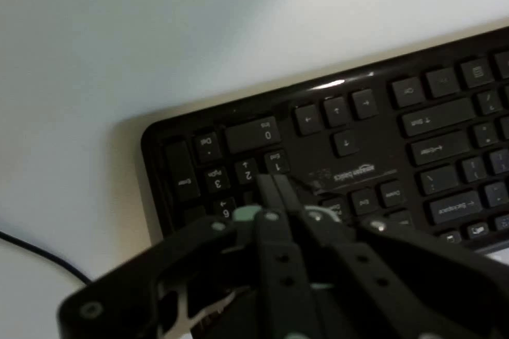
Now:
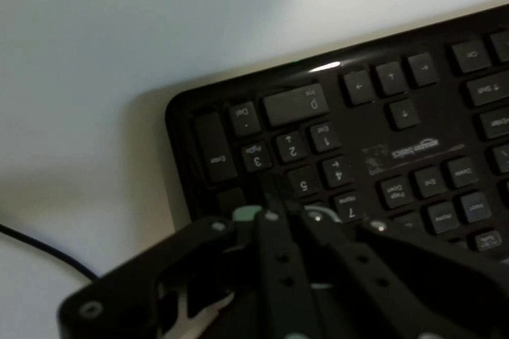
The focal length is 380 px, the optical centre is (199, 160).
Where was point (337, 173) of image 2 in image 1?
hidden
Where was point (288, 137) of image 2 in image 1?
[245, 163]
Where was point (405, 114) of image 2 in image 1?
[346, 143]
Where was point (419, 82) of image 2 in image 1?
[360, 115]
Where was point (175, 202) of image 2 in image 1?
[150, 215]
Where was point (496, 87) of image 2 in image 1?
[427, 120]
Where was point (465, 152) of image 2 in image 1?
[397, 176]
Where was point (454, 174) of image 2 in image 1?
[385, 195]
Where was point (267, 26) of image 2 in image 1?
[232, 62]
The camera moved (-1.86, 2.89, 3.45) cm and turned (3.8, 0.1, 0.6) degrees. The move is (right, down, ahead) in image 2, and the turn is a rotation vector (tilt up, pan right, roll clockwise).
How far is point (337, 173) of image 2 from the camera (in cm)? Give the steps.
In image 1: hidden, so can't triangulate
Estimated depth ~ 19.5 cm
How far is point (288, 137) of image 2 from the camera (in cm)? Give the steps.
In image 1: (245, 163)
Lens distortion: small
With the camera's turn undone = (245, 163) rotated by (-3.8, -0.1, -0.6) degrees = (245, 188)
Disparity in y = 188 - 137 = 51 px
Pixels from centre = 188 - 160 = 28 px
Depth = (focal length * move down - pixels from centre * move ahead) / disparity = (380 * 2.89 - 28 * 3.45) / 51 = (1098.2 - 96.6) / 51 = 1001.6 / 51 = 19.6 cm
